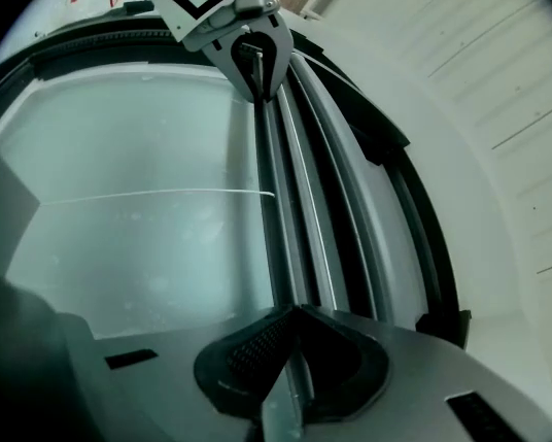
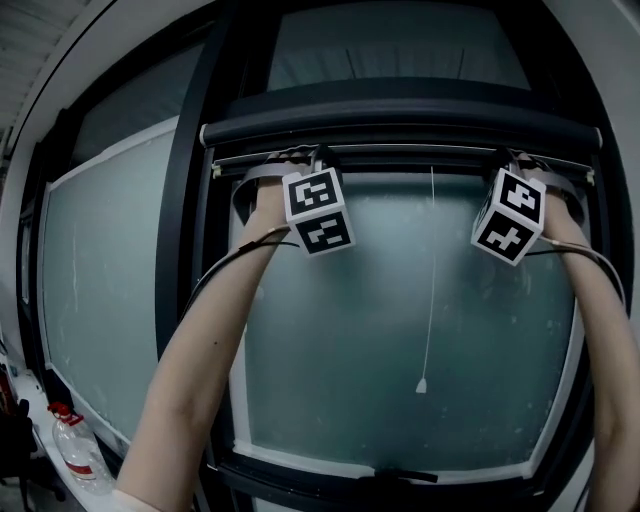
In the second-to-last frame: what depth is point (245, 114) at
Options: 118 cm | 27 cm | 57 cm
27 cm
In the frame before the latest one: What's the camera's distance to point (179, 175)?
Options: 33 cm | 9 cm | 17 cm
17 cm
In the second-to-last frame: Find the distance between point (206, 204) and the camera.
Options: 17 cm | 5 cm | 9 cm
17 cm
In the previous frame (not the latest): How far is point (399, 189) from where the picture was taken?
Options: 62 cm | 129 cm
62 cm
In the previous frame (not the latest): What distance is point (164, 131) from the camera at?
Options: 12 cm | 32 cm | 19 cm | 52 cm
19 cm
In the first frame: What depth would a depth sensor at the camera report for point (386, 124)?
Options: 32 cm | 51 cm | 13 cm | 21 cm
51 cm
